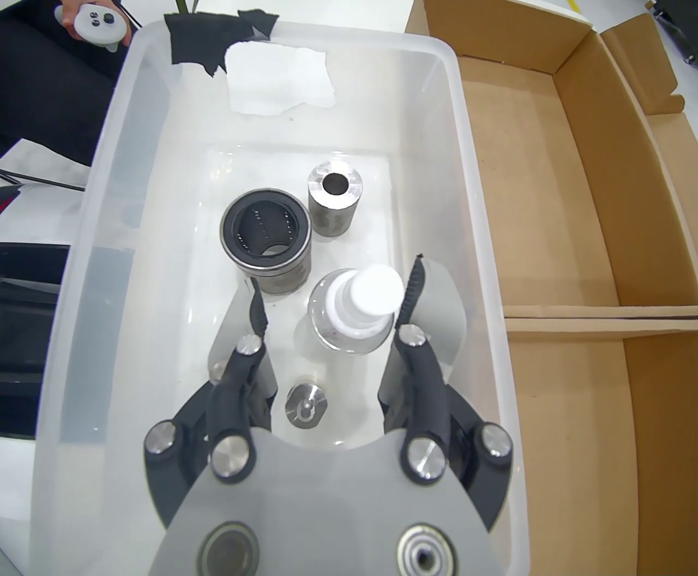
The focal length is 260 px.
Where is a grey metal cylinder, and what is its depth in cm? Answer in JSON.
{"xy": [335, 186], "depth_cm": 18.4}
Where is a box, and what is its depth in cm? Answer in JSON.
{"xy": [590, 189], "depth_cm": 26.1}
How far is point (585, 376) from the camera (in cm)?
21.2
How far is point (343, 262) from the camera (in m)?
0.22
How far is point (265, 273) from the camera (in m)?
0.15
